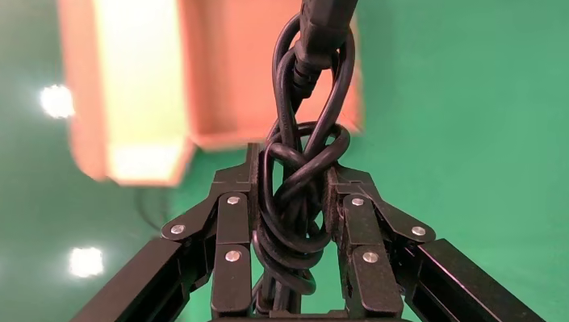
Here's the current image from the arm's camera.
camera-to-box at pixel (226, 52) distance - 415 millimetres.
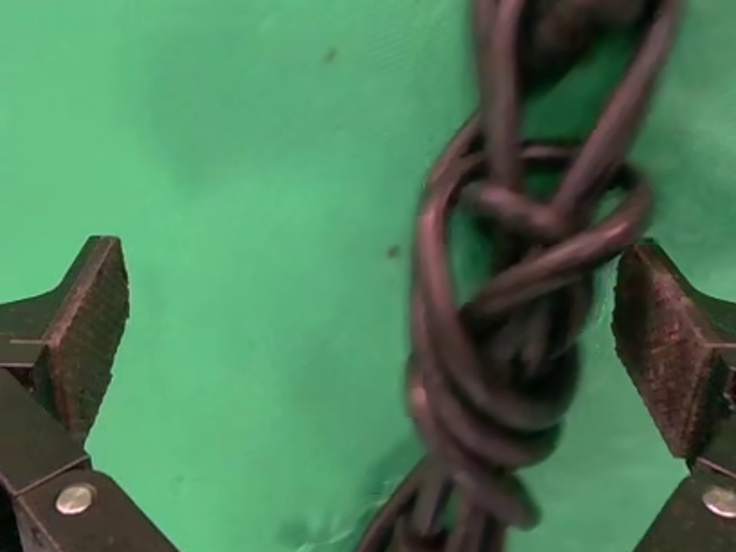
camera-to-spot at (81, 65) distance - 210 millimetres.
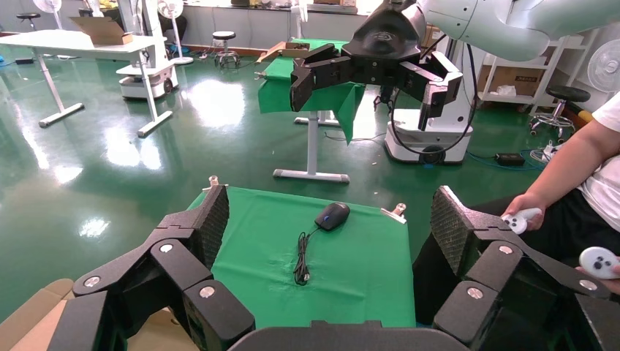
camera-to-spot at (264, 287) distance - 650 millimetres.
